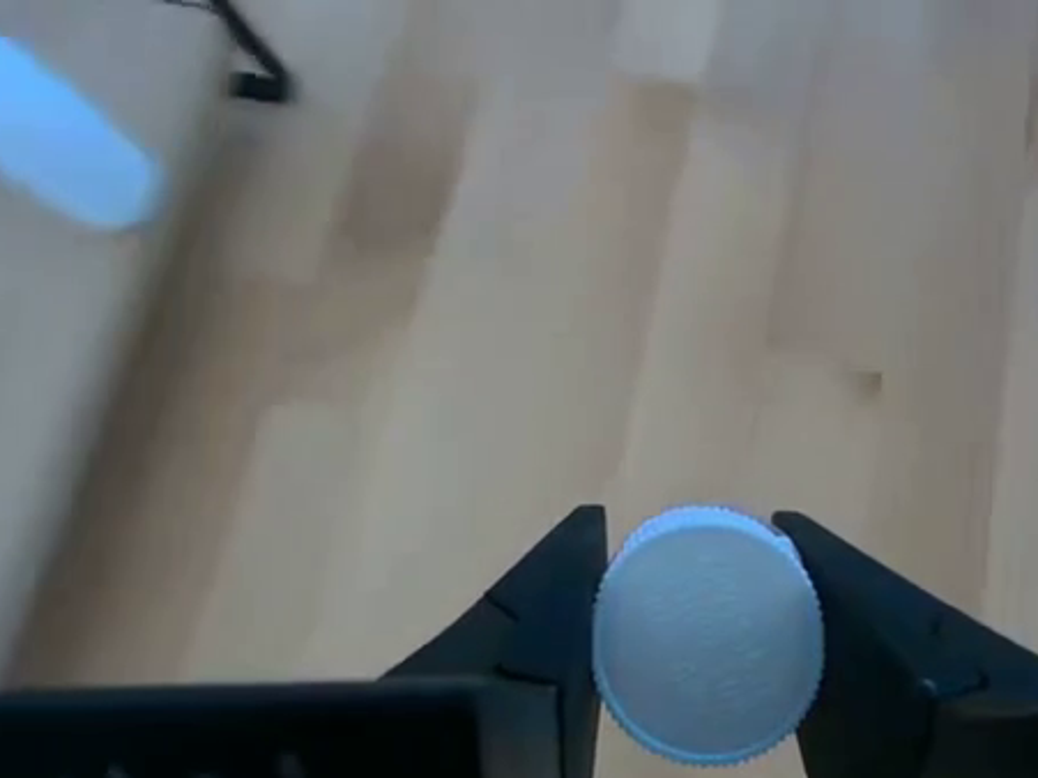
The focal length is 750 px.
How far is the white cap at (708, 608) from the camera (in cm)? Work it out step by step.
True size: about 2.7 cm
Edges: (708, 507), (708, 763)
Size in pixels = 763 - 507 = 256 px
Depth = focal length * true size / size in pixels = 750 * 2.7 / 256 = 7.9 cm
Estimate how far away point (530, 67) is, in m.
0.328
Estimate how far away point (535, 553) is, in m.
0.087
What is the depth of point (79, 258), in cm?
25.9
